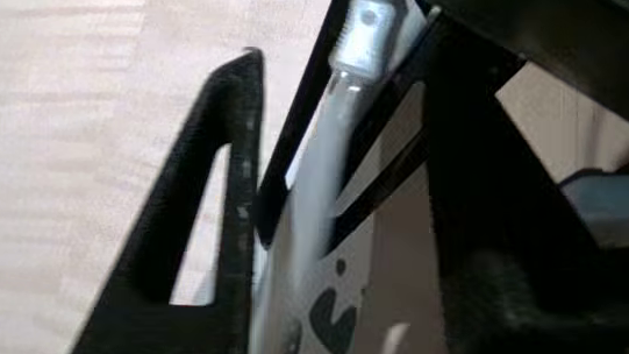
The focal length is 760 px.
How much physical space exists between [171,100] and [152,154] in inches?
0.86

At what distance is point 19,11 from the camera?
29.5 cm

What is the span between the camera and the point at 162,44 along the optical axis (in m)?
0.283

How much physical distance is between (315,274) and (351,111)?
0.030 metres

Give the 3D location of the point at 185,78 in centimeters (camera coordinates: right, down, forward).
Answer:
(-4.8, -3.7, 27.7)

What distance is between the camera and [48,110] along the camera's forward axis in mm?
277

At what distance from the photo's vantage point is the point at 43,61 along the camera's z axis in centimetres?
28.5

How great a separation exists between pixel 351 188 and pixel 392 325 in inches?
4.54

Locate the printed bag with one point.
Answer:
(314,325)

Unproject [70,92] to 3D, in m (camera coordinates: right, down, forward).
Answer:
(-0.092, -0.032, 0.279)

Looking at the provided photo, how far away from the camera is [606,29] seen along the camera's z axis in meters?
0.073

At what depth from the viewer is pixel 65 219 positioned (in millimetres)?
260

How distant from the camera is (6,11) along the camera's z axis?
29.5cm

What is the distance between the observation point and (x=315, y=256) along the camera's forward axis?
135 millimetres
